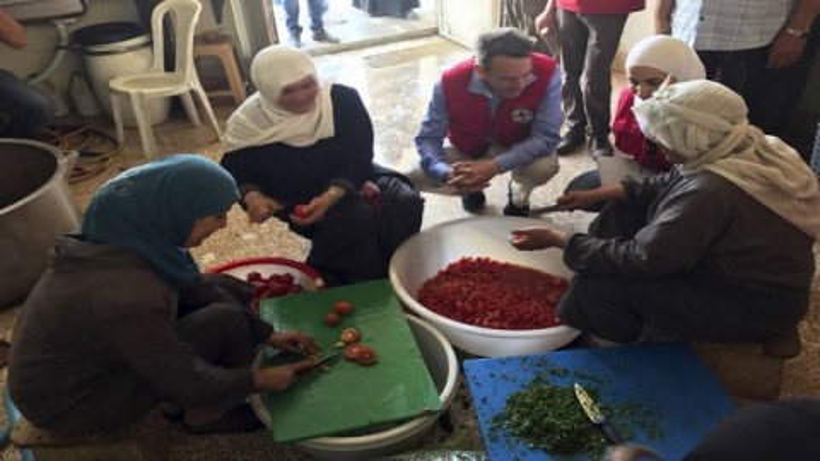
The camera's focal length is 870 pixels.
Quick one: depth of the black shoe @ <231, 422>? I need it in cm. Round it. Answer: ~212 cm
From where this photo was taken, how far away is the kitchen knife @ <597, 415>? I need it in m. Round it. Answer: ~1.89 m
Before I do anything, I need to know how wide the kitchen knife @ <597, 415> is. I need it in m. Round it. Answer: ~0.03 m
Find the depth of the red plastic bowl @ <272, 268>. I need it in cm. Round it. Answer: ~252 cm
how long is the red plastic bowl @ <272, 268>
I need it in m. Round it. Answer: ~0.31 m
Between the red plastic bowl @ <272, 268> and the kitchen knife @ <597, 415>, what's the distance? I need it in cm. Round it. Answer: ~106 cm
